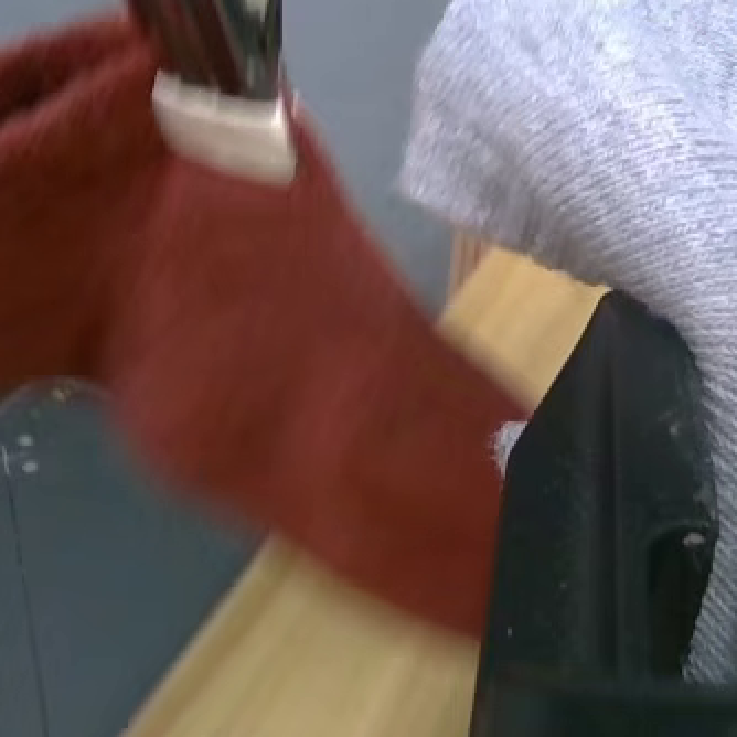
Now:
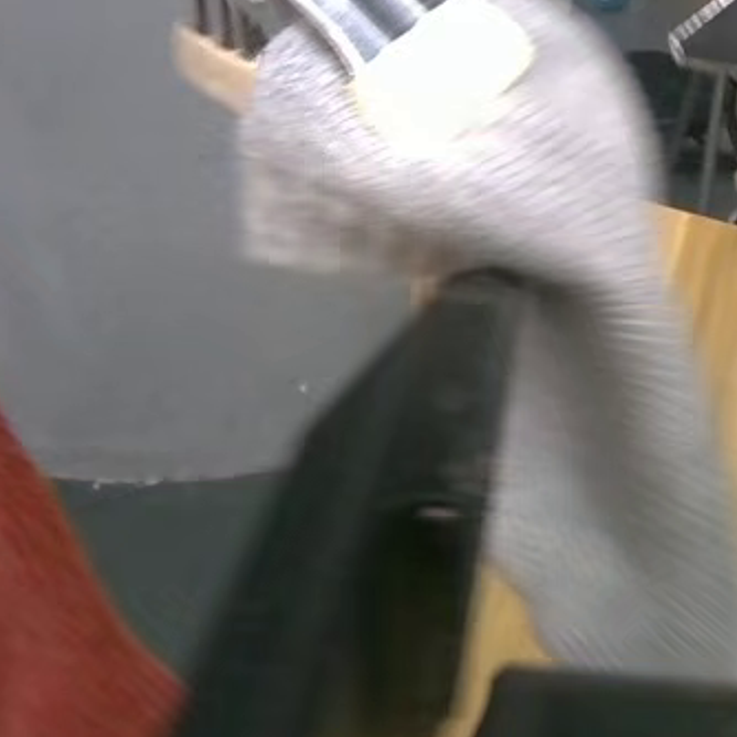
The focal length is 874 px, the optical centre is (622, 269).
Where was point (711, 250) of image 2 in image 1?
out of view
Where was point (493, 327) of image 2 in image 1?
on the gripper
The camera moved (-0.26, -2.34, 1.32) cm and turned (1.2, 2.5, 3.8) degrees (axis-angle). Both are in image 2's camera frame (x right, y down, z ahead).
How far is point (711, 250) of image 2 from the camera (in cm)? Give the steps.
Same point in image 1: out of view, so can't triangulate
Depth ≈ 57.8 cm
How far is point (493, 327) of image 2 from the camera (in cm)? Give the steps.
Same point in image 1: it moves with the camera, so can't triangulate
Depth ≈ 8.4 cm
